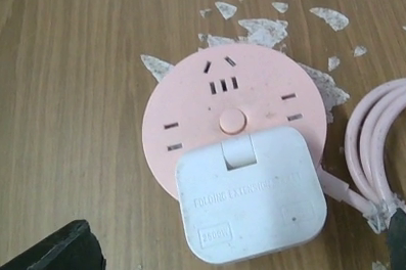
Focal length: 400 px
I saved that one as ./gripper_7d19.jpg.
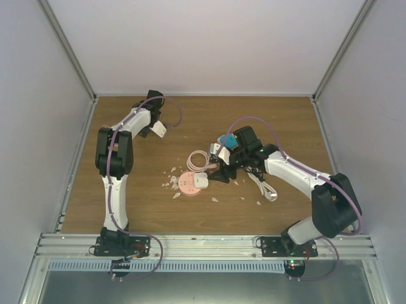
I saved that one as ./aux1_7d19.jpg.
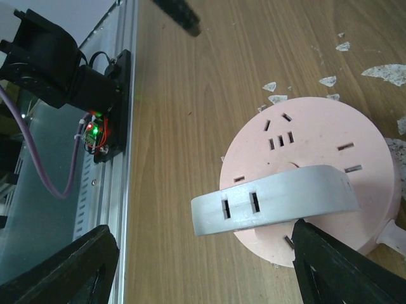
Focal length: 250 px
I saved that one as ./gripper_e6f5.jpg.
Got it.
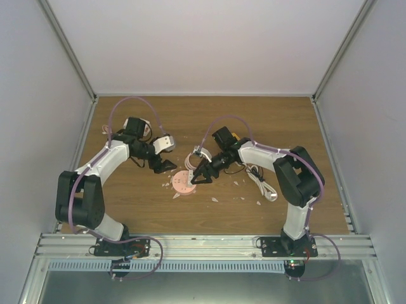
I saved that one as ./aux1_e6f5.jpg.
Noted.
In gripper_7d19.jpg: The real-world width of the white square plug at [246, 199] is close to 6.3 cm.
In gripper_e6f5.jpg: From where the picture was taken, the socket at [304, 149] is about 14.2 cm away.
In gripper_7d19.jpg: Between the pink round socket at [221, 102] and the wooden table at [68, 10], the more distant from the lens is the wooden table.
